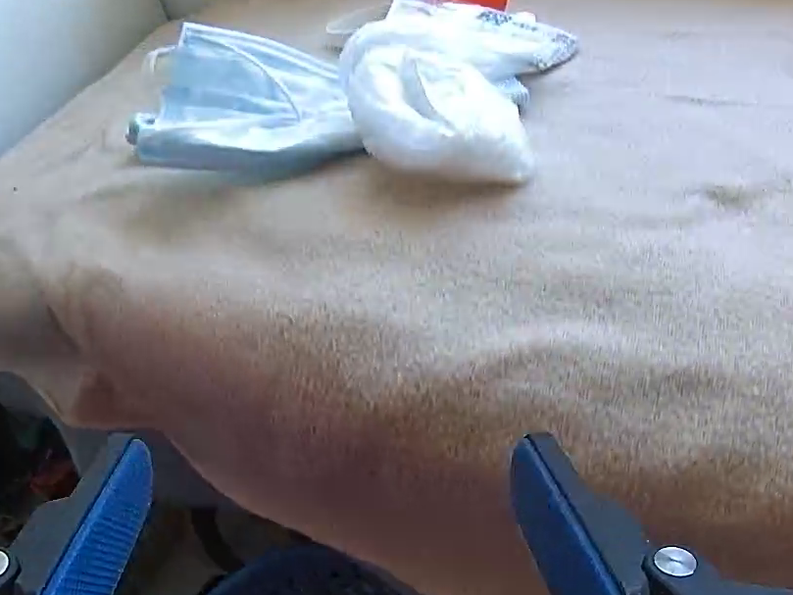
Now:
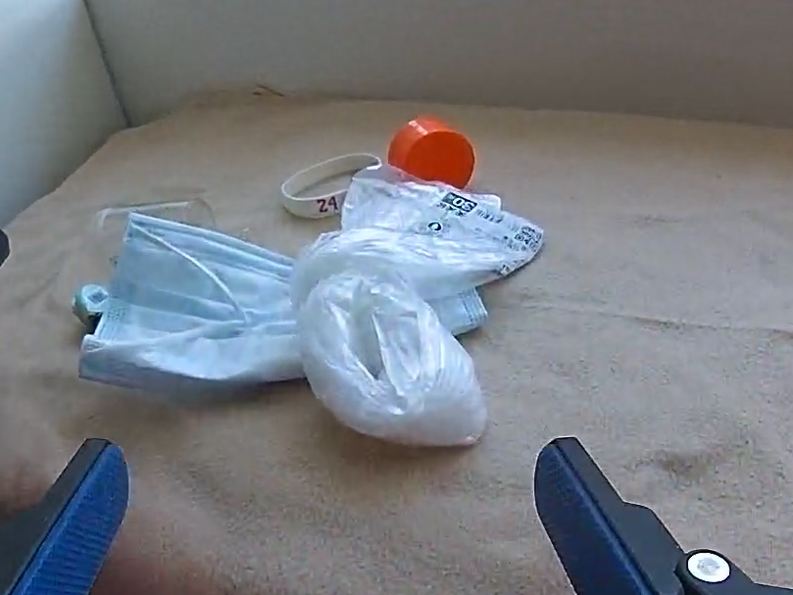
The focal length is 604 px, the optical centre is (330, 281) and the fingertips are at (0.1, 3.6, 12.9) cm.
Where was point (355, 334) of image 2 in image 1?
[402, 86]
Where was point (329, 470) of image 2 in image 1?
[384, 211]
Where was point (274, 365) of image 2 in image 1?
[327, 137]
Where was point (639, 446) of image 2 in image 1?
[684, 181]
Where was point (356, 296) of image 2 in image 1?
[402, 61]
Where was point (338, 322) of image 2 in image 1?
[386, 79]
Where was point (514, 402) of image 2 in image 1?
[559, 153]
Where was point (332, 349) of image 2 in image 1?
[381, 97]
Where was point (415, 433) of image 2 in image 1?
[465, 160]
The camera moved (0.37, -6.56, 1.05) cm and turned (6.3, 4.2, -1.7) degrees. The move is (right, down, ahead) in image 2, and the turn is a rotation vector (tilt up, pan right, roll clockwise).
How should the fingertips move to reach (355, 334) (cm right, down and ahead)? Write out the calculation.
Match in image 1: (402, 86)
Lens distortion: small
Corrected for the turn = (402, 86) rotated by (-6.3, -4.2, 1.7) degrees = (361, 160)
Disparity in y = 160 - 334 = -174 px
Pixels from centre = 160 - 281 = -121 px
Depth = (focal length * move down - pixels from centre * move ahead) / disparity = (604 * (-6.56) - (-121) * 1.05) / (-174) = (-3962.24 - (-127.05)) / (-174) = -3835.19 / (-174) = 22.0 cm
Right of the camera = (x - centre x) * depth / focal length = (355 - 330) * 22.0 / 604 = 0.9 cm
Down from the camera = (y - centre y) * depth / focal length = (334 - 281) * 22.0 / 604 = 1.9 cm
From the fingertips = (right, down, depth) - fingertips = (0.9, 1.9, 22.0) - (0.1, 3.6, 12.9) = (0.8, -1.7, 9.1) cm
If I closed now, would that point be between the fingertips? no
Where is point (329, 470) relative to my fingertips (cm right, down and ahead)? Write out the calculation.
Match in image 1: (384, 211)
Lens distortion: small
Corrected for the turn = (384, 211) rotated by (-6.3, -4.2, 1.7) degrees = (340, 279)
Disparity in y = 279 - 470 = -191 px
Pixels from centre = 279 - 281 = -2 px
Depth = (focal length * move down - pixels from centre * move ahead) / disparity = (604 * (-6.56) - (-2) * 1.05) / (-191) = (-3962.24 - (-2.1)) / (-191) = -3960.14 / (-191) = 20.7 cm
Right of the camera ~ 0.0 cm
Down from the camera ~ 6.7 cm
From the fingertips = (right, down, depth) - fingertips = (0.0, 6.7, 20.7) - (0.1, 3.6, 12.9) = (-0.1, 3.1, 7.8) cm
If I closed now, would that point be between the fingertips? no
